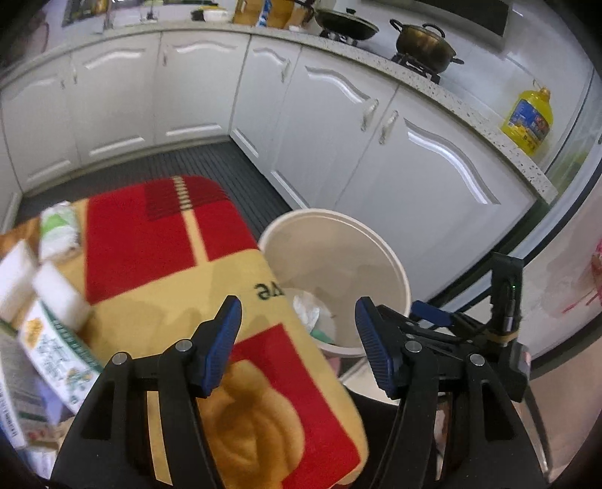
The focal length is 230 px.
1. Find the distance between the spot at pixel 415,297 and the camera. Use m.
0.640 metres.
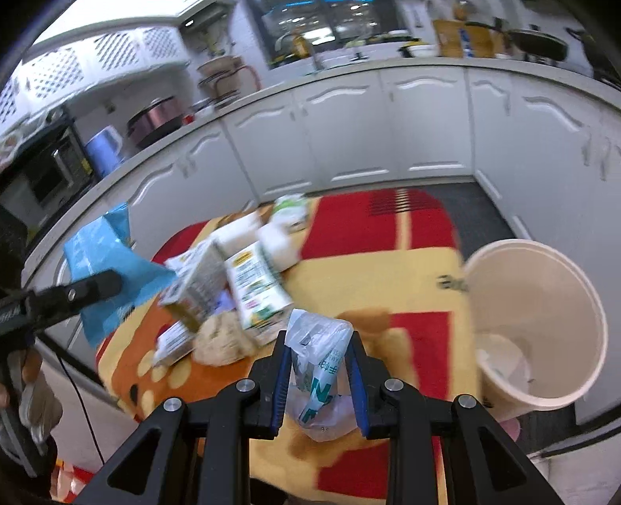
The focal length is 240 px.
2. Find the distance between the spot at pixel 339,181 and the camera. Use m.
1.412 metres.
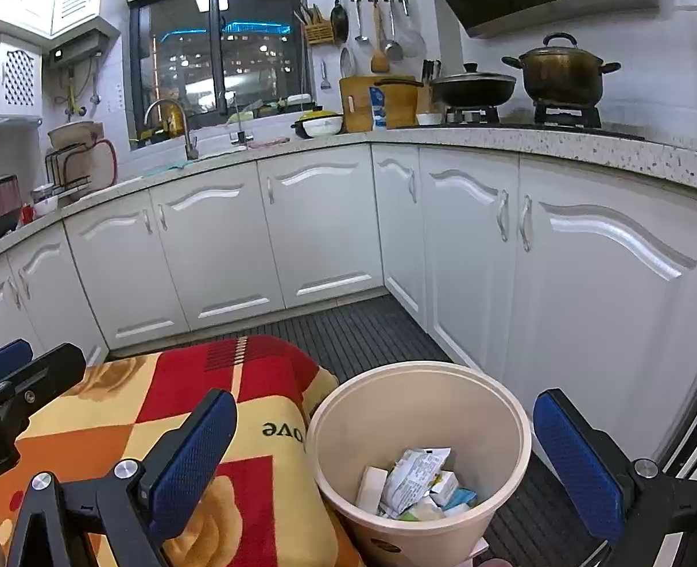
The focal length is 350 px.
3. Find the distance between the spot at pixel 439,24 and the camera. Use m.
1.330 metres.
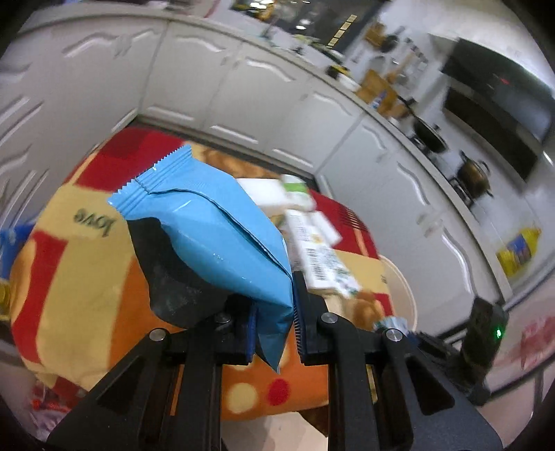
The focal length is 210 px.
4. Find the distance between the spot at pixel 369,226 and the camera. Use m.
1.059 metres.
